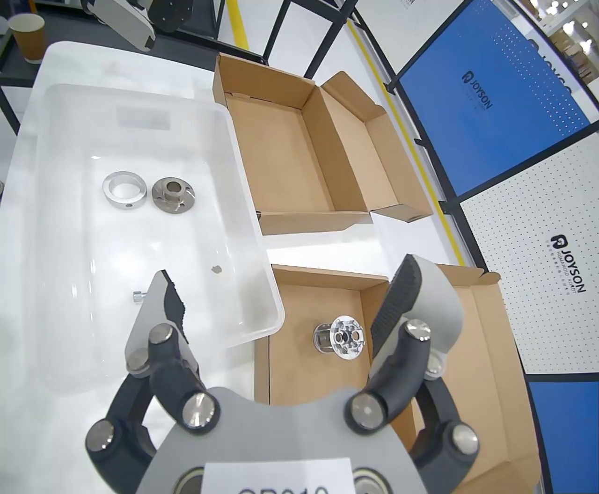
Between pixel <47, 175> and pixel <446, 329>, which is further from where the shot was taken? Pixel <47, 175>.
How do pixel <354, 304> and pixel <391, 142> compare, which is closer to the camera? Pixel <354, 304>.
how far is pixel <446, 329> from pixel <47, 175> in real life 15.8 in.
